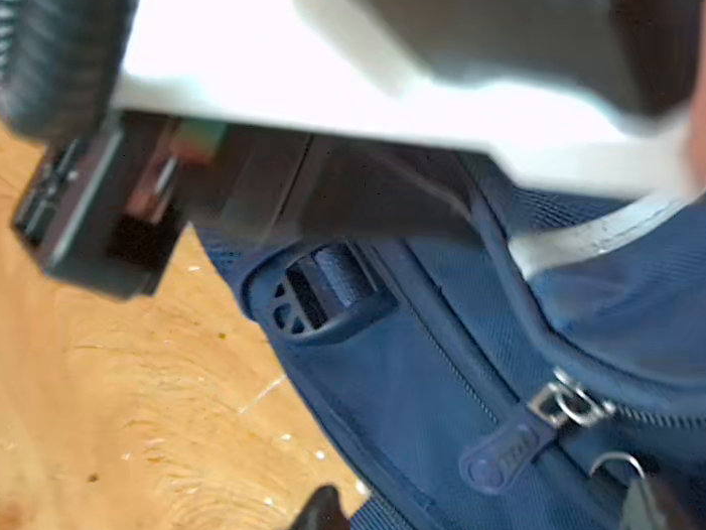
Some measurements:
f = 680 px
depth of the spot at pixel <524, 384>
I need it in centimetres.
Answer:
16.8 cm
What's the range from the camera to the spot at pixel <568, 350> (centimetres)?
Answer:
13.1 cm
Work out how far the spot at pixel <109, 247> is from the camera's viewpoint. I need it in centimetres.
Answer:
12.0 cm
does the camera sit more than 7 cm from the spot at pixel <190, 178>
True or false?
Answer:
True
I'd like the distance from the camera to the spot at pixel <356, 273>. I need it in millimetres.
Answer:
219 mm
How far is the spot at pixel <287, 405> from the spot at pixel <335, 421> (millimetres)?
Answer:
74 mm
